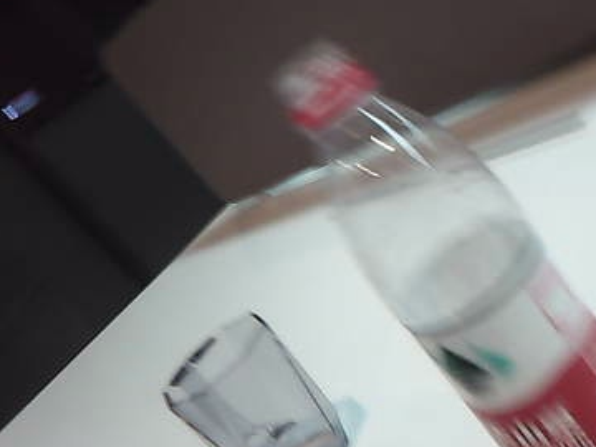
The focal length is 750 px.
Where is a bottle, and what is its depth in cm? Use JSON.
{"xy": [509, 355], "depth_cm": 26.8}
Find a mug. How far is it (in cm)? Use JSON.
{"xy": [262, 408], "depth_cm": 46.0}
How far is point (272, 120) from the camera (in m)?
1.136
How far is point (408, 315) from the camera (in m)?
0.276
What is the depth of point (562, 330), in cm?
27.2
